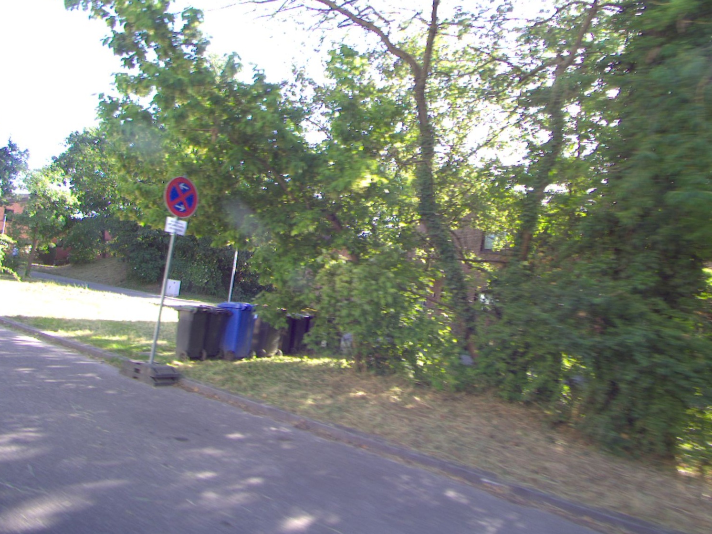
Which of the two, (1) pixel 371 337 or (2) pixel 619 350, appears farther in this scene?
(1) pixel 371 337

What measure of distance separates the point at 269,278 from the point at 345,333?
181cm

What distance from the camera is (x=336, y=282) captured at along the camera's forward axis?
7.46 m

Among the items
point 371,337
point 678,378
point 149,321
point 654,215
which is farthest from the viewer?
point 149,321

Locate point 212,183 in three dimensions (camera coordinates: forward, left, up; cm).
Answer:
(780, 236, 133)

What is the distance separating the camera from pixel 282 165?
23.8ft

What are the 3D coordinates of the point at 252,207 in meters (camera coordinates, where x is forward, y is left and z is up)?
(8.90, 1.96, 1.08)

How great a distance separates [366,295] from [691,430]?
14.0ft

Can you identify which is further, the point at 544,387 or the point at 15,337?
the point at 15,337

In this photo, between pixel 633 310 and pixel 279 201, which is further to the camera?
pixel 279 201

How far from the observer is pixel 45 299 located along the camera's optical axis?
14.9m

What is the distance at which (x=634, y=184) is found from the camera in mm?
4577

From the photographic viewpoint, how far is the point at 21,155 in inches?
1191

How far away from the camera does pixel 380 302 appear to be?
7.34 m

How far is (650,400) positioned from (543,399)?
5.32 ft

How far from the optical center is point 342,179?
282 inches

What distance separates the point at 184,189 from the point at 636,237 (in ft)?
20.6

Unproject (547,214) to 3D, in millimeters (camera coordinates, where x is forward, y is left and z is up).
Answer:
(8870, -3584, 954)

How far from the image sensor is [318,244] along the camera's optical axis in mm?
8734

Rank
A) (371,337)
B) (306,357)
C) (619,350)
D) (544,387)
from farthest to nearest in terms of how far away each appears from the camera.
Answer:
(306,357), (371,337), (544,387), (619,350)

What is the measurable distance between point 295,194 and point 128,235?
25243 millimetres

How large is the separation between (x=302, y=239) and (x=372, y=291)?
255cm

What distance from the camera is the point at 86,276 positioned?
106 ft
